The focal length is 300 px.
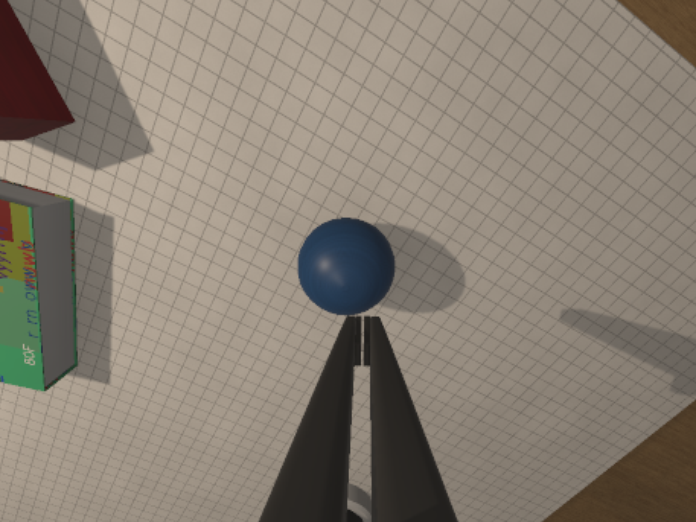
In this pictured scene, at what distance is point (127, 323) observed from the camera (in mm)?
271

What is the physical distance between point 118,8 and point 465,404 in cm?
40.5

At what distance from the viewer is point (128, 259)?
0.25 meters

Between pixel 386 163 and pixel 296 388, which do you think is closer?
pixel 386 163

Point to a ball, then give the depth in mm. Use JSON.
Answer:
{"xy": [346, 267], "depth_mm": 177}

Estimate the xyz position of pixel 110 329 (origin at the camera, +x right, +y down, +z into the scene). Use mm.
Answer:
(-208, 60, 274)

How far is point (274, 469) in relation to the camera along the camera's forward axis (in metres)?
0.34

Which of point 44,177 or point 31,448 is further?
point 31,448

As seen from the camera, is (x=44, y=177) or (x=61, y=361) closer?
(x=44, y=177)

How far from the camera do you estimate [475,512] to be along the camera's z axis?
1.169ft

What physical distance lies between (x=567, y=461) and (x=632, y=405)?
0.09m

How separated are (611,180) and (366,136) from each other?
0.18m

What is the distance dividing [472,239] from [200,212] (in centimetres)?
21.1

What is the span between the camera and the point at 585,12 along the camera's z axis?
7.10 inches

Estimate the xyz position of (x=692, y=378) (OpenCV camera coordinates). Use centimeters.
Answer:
(32.3, 11.0, 27.9)

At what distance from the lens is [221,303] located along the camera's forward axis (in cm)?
26.2

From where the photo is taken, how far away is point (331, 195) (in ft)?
0.74

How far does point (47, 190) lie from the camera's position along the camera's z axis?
23.0 centimetres
